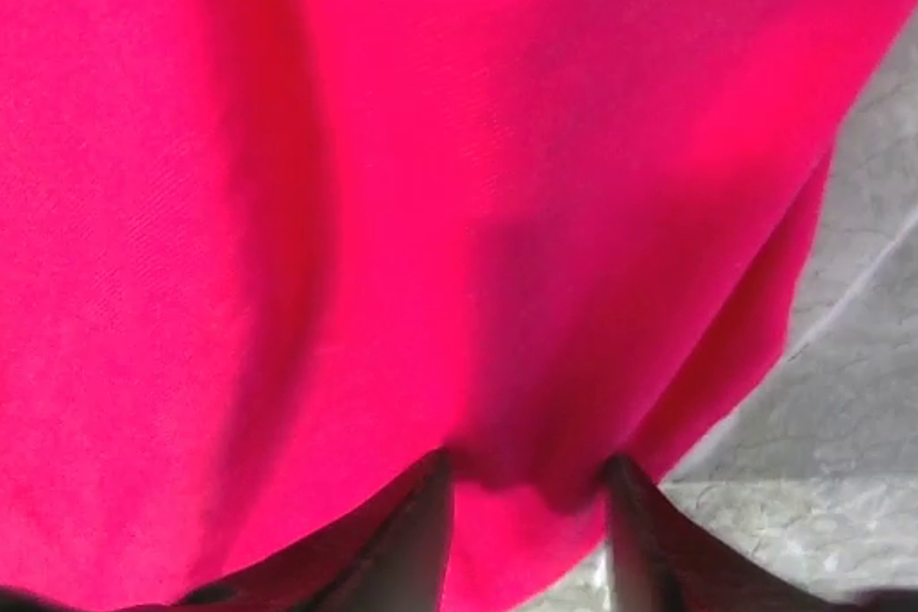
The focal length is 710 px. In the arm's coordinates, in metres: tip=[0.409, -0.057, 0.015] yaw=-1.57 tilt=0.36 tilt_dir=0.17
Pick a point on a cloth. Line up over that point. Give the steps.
Cloth: at (319, 219)
Where the gripper would land: (525, 468)
Error right in the image ≈ -0.034 m
Error up in the image ≈ 0.054 m
Image right, in the arm's axes = (cos(yaw), sin(yaw)) = (cos(-1.57), sin(-1.57)) = (0.001, -1.000)
Image up, in the arm's axes = (-sin(yaw), cos(yaw)) = (1.000, 0.001)
Move = error right * image right + error up * image up = -0.034 * (0.001, -1.000) + 0.054 * (1.000, 0.001) = (0.054, 0.034) m
New position = tip + move = (0.409, -0.057) + (0.054, 0.034) = (0.463, -0.023) m
Distance to move = sqrt(0.054^2 + 0.034^2) = 0.064 m
Lined up before the move (within 0.02 m)? 0.064 >= 0.02, so no
